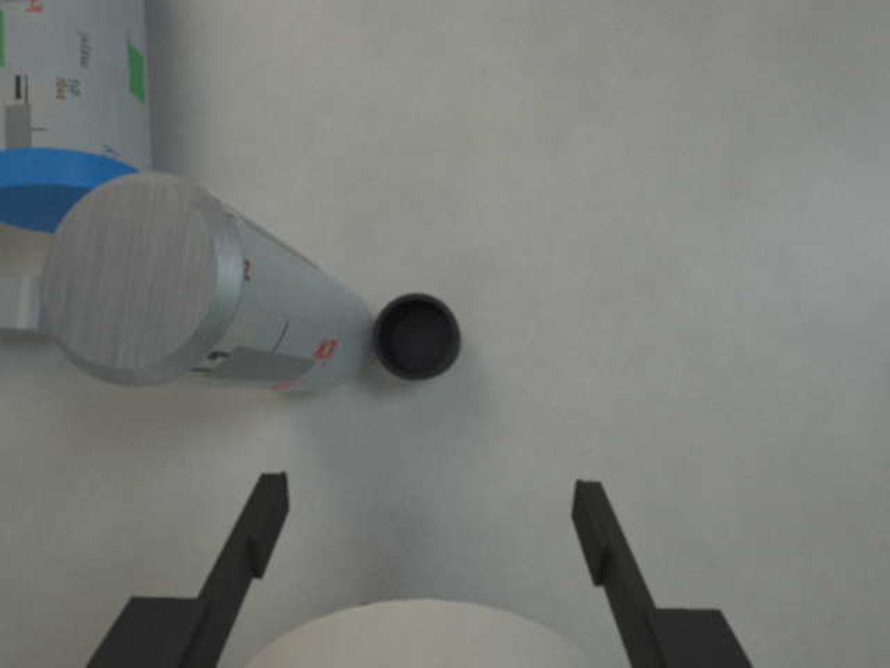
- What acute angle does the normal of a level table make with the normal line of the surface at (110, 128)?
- 67 degrees
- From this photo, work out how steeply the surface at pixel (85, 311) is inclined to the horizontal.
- 0 degrees
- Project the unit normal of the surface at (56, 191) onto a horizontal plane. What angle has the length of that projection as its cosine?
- 0 degrees
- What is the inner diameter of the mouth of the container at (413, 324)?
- 31 millimeters
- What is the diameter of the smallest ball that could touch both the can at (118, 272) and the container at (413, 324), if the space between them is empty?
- 5 millimeters
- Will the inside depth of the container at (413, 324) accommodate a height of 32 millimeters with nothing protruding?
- no
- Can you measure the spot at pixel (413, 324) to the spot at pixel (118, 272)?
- 139 millimeters
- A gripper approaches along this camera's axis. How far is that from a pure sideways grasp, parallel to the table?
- 81 degrees
